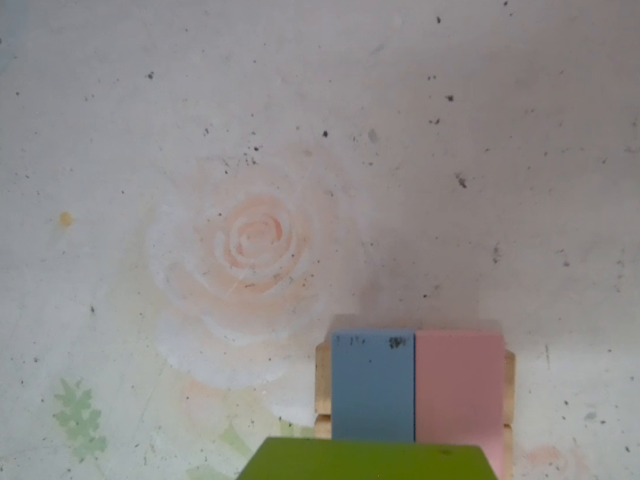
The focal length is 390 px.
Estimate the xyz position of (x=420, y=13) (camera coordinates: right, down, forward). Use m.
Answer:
(0.041, -0.082, 0.166)

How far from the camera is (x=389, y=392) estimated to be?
12.5 cm

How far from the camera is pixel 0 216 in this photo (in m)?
0.198

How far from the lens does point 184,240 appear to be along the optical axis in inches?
7.01

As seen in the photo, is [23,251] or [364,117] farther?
[23,251]

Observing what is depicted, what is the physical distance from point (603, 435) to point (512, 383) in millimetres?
46

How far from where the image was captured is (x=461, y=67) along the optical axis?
160 millimetres

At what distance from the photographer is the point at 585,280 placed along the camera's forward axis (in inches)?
5.58

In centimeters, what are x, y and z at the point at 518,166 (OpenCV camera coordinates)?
(7.9, -2.6, 15.2)

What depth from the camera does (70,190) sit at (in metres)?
0.191

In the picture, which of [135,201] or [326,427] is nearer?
[326,427]

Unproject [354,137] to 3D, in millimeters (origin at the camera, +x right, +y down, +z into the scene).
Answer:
(15, -37, 167)

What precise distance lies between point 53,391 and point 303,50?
0.582 ft

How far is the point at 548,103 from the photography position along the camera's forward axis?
15.2 cm

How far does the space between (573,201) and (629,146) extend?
0.028 m

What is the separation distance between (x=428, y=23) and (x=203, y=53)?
0.093 meters

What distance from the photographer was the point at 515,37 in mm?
157

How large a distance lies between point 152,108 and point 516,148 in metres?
0.152

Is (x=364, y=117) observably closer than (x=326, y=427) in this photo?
No

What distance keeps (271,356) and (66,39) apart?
6.13 inches

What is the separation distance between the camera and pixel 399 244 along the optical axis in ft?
0.520
